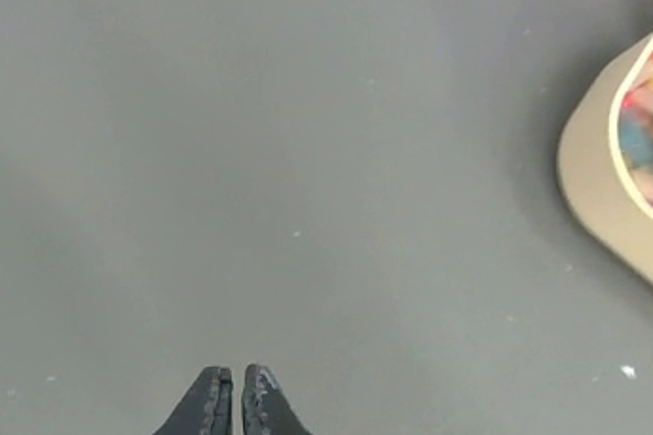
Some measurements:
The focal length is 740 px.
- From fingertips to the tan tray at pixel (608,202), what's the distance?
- The tan tray at pixel (608,202) lies roughly 215 mm from the fingertips.
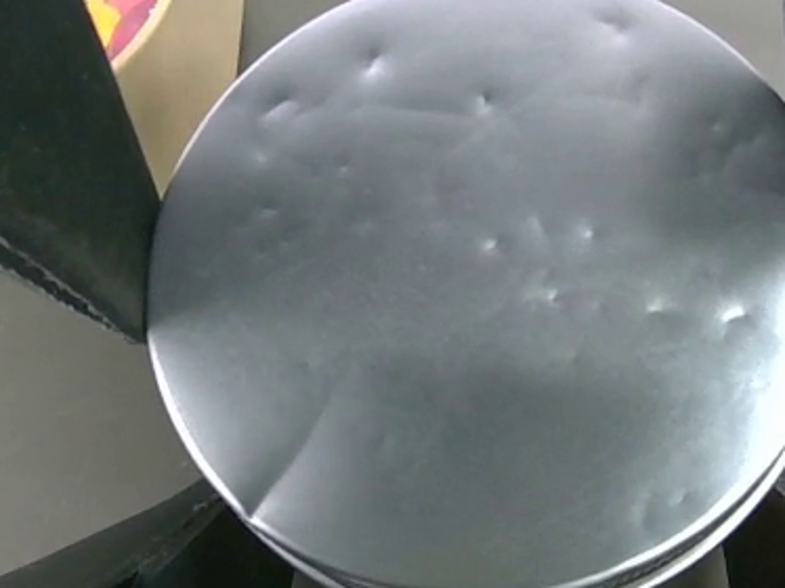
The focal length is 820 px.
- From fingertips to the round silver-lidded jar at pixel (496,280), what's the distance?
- The round silver-lidded jar at pixel (496,280) lies roughly 64 mm from the fingertips.
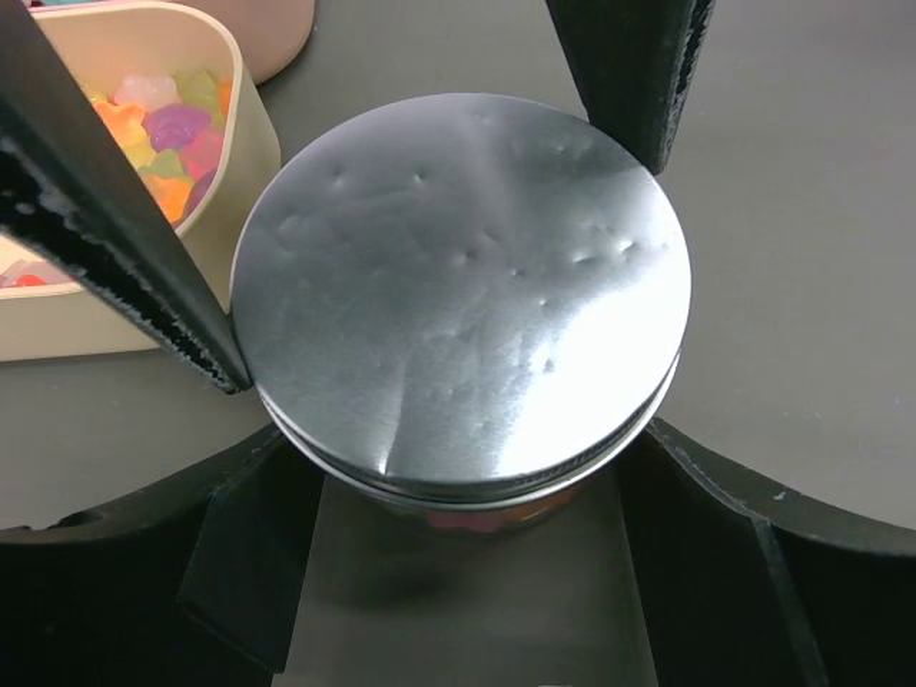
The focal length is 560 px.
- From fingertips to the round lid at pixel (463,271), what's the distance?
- The round lid at pixel (463,271) lies roughly 64 mm from the fingertips.
